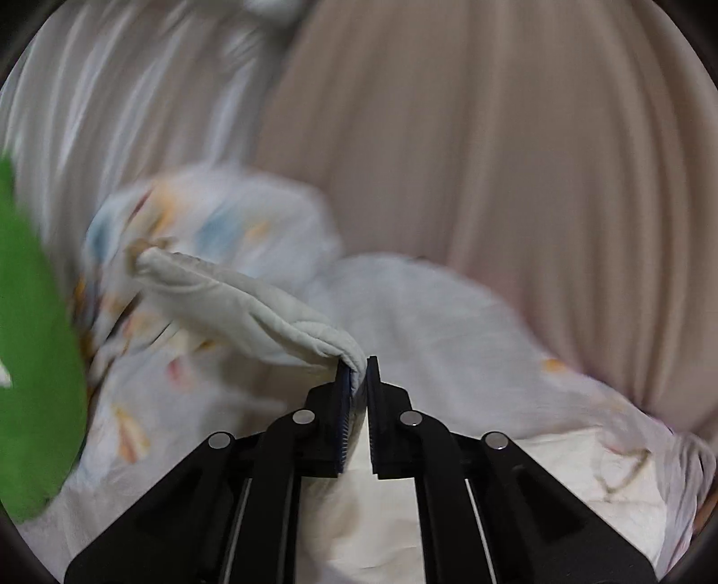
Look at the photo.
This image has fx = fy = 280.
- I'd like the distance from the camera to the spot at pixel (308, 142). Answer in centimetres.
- ~42.7 cm
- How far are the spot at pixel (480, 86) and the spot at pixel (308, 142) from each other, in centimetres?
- ~29.8 cm
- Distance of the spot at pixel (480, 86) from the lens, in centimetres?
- ~27.2 cm
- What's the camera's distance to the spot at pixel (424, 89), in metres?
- ~0.311 m
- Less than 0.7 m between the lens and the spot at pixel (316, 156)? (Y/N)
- Y
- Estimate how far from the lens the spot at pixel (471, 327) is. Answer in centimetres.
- ~38.3 cm
